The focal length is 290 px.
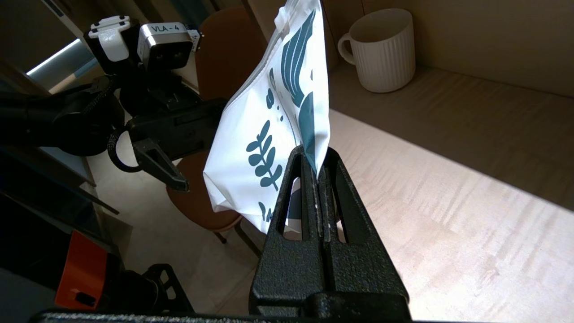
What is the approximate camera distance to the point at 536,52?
13.63 inches

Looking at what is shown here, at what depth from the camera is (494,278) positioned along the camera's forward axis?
0.878 ft

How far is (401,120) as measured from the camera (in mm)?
427

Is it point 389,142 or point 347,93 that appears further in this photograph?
point 347,93

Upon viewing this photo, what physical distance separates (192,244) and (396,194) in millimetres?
1317

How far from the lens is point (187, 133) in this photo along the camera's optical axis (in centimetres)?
30.3

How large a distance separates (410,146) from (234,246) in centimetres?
111.1

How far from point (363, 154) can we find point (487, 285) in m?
0.210

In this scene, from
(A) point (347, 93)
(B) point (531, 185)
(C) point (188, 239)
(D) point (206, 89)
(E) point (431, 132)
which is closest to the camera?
(B) point (531, 185)

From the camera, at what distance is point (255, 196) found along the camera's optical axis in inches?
6.82

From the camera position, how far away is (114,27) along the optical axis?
29.6 cm

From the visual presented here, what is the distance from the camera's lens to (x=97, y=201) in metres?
1.843

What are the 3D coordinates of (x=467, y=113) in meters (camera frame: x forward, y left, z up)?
(0.391, -0.244, 0.063)

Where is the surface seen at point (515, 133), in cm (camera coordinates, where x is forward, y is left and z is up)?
(34.8, -27.5, 3.2)

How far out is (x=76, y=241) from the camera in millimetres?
465

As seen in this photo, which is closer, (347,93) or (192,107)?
(192,107)

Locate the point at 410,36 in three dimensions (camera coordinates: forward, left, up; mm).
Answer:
(422, -178, 180)

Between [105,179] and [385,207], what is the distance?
2497 mm

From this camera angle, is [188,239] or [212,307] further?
[188,239]

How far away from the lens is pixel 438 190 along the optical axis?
0.342m

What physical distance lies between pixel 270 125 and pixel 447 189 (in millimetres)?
270

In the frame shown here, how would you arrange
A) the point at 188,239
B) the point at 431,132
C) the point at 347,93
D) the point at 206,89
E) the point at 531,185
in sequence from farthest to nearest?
the point at 188,239
the point at 206,89
the point at 347,93
the point at 431,132
the point at 531,185

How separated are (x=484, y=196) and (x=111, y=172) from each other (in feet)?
8.485
